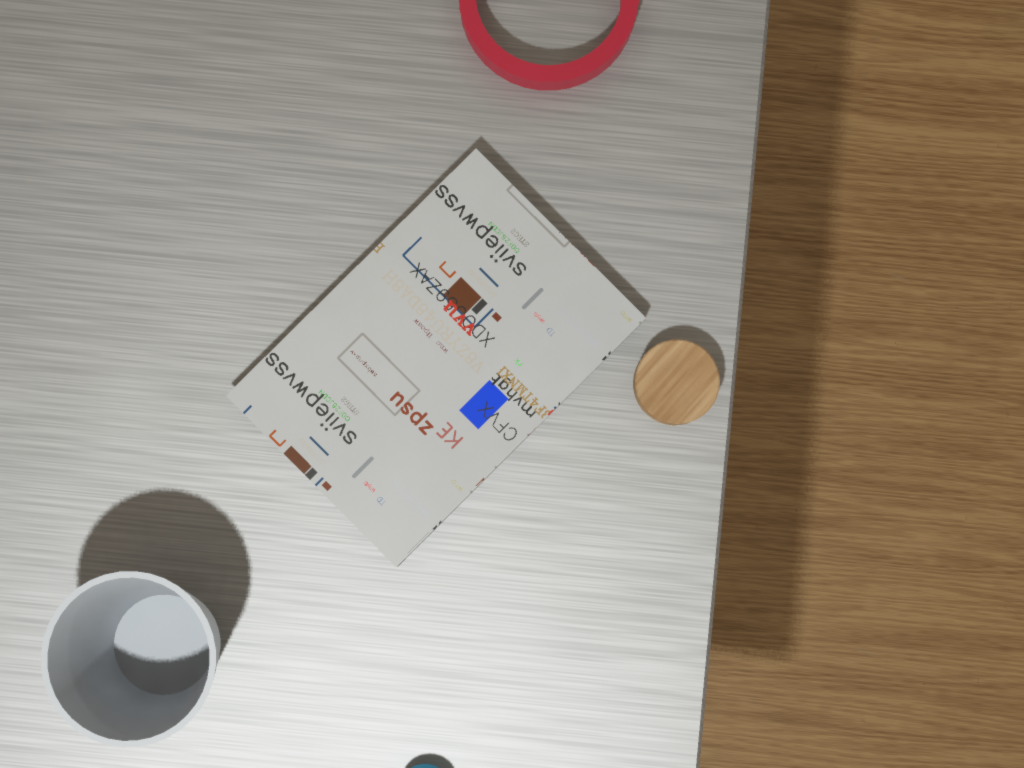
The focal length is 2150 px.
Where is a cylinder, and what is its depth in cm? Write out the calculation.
Location: (676, 382)
Edge pixels: (646, 413), (707, 352)
Span in pixels = √((707 - 646)² + (413 - 352)²) = 86 px
Actual span ≈ 4.4 cm
Distance = focal length × actual span / span in pixels = 2150 × 4.4 / 86 = 110.0 cm
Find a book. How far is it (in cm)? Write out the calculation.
Location: (436, 357)
Edge pixels: (311, 481), (559, 233)
Span in pixels = √((559 - 311)² + (481 - 233)²) = 351 px
Actual span ≈ 18.1 cm
Distance = focal length × actual span / span in pixels = 2150 × 18.1 / 351 = 110.9 cm
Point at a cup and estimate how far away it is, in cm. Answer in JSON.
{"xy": [129, 658], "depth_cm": 111.3}
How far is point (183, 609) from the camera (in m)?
1.114
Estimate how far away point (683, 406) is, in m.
1.103
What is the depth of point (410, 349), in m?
1.107
